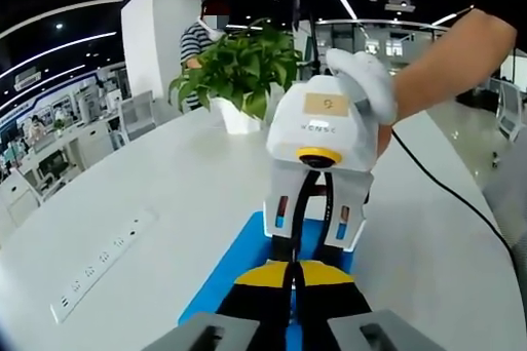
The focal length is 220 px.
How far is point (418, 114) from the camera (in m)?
0.731
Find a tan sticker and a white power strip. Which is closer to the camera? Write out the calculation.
Tan sticker: pixel (318, 104), depth ≈ 11.8 cm
White power strip: pixel (136, 227), depth ≈ 30.3 cm
Compare the depths: 11.8 < 30.3
Closer to the camera: tan sticker
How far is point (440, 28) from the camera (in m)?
4.072
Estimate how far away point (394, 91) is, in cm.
11.9
